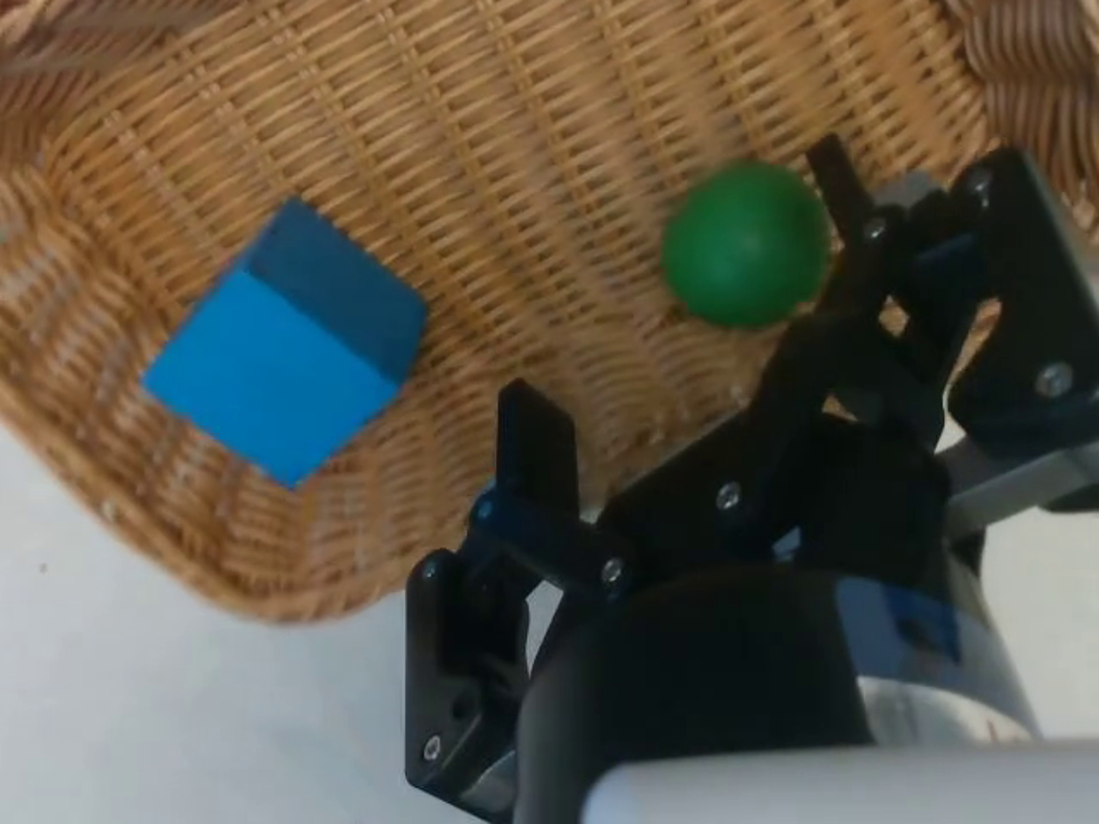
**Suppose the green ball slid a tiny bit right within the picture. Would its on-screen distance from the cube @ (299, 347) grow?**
Yes

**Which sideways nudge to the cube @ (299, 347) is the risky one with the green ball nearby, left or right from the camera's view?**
Right

